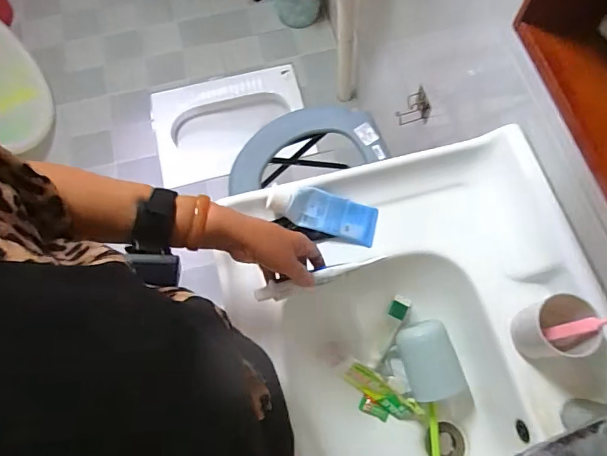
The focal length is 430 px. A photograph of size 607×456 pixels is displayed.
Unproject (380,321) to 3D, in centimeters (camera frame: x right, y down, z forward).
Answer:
(12.0, 14.5, 67.1)

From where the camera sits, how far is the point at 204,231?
1.487ft

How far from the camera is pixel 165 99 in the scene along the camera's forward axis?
1768 millimetres

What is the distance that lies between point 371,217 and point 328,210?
0.067m

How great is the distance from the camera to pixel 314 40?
176.8 cm

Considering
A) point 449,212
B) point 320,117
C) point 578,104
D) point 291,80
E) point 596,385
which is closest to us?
point 578,104

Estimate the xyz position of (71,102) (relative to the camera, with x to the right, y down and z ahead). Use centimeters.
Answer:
(-91.4, -50.0, 174.8)

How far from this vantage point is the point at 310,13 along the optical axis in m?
1.712

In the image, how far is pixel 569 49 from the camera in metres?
0.365

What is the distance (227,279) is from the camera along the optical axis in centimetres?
61.1

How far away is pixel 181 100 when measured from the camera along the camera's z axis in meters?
1.761

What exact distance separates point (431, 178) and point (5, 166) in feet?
1.713

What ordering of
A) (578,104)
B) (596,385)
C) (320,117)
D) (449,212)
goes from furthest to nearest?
(320,117), (449,212), (596,385), (578,104)

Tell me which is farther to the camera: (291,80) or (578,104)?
(291,80)

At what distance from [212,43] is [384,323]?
1.575 metres

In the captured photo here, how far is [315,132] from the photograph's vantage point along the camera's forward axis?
111.0 centimetres

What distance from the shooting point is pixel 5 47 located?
1559 millimetres

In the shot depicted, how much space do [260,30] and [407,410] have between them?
165.0 cm

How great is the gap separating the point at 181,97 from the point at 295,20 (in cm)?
56.4

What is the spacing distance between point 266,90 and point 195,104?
291 mm

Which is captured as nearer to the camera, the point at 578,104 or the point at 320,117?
the point at 578,104

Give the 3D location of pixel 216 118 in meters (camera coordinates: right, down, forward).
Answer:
(-0.352, -0.443, 1.763)

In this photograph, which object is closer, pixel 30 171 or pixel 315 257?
pixel 30 171
